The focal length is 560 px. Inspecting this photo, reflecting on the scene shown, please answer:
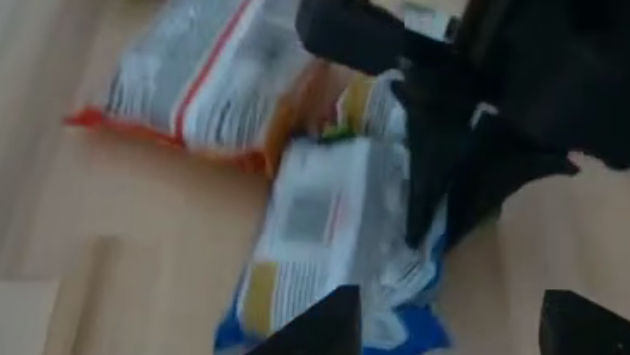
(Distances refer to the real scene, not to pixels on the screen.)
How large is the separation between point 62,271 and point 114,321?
39mm

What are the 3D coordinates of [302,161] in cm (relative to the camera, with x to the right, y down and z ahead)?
(-0.6, -0.8, 29.9)

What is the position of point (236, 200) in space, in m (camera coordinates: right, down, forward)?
(-0.042, 0.013, 0.325)

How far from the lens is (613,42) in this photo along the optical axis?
0.572ft

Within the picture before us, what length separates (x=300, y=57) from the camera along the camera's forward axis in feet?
1.070

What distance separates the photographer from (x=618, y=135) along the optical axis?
17.7 cm

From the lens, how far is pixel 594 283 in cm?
30.2

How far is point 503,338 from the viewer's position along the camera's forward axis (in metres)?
0.284

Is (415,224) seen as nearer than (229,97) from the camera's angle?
Yes

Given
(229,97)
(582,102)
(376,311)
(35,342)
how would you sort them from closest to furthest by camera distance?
(582,102) → (376,311) → (35,342) → (229,97)

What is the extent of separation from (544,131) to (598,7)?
0.165 feet

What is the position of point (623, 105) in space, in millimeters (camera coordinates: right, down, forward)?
(100, -24, 170)

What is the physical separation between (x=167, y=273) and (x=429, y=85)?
0.552ft

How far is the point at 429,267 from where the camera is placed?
10.14 inches

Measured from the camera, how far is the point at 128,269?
30.1 cm

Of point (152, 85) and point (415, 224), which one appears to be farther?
point (152, 85)

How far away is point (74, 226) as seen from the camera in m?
0.313

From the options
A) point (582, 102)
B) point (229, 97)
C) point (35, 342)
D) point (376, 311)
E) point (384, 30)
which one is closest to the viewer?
point (582, 102)

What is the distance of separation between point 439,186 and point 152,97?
0.551ft

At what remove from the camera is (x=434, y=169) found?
0.239 meters

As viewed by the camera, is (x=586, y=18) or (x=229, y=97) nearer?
(x=586, y=18)

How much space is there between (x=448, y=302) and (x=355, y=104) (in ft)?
0.393

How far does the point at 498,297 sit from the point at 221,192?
0.167m
